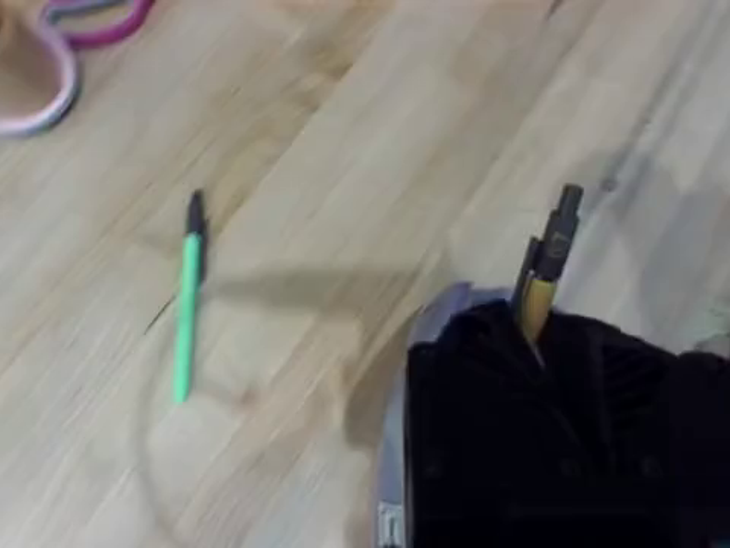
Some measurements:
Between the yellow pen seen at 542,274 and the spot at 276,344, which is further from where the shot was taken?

spot at 276,344

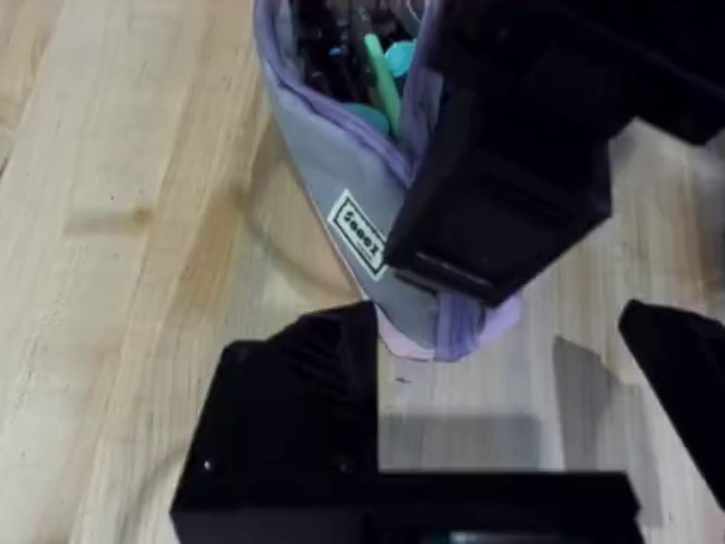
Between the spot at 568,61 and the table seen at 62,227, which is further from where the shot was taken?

table seen at 62,227

